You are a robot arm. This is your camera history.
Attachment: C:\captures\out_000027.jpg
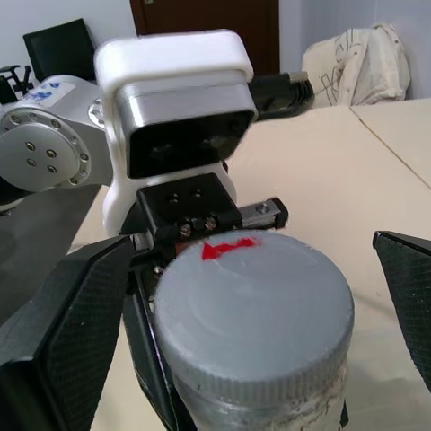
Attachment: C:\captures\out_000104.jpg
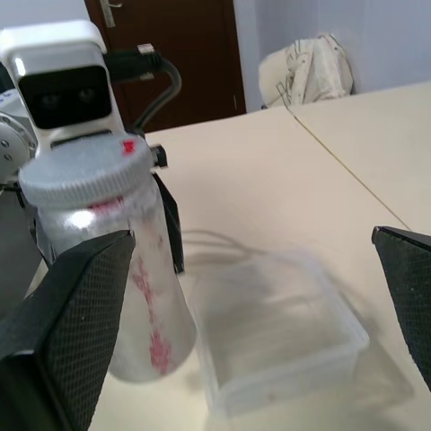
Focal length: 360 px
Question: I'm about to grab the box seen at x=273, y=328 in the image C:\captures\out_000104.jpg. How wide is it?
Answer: 0.123 m

